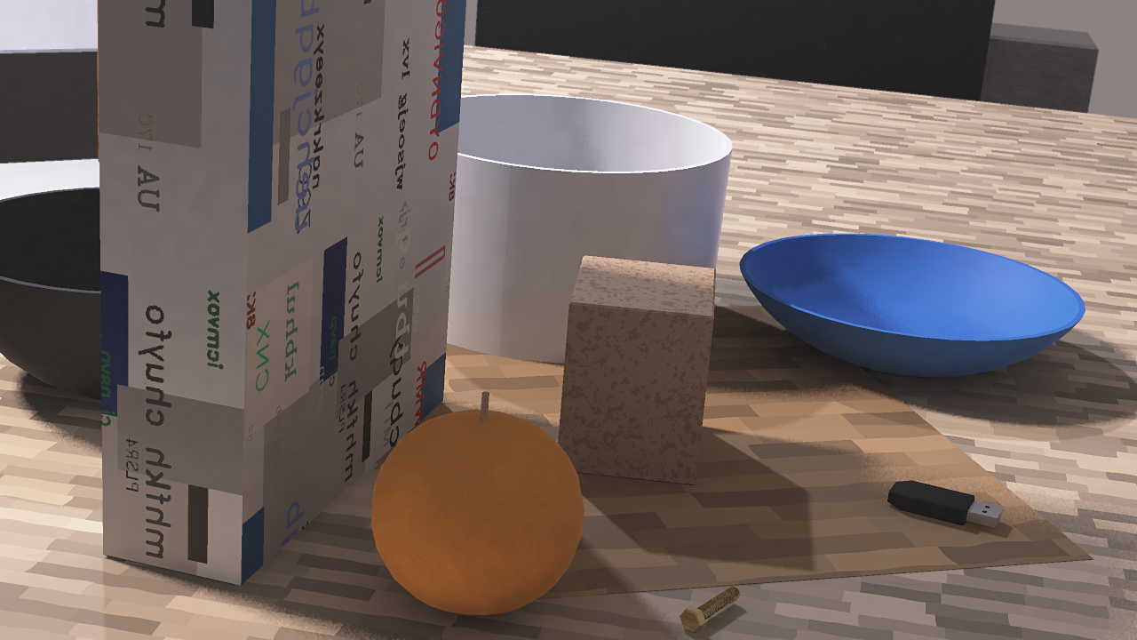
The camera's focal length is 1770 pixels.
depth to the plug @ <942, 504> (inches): 28
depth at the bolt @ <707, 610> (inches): 24
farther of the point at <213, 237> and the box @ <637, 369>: box @ <637, 369>
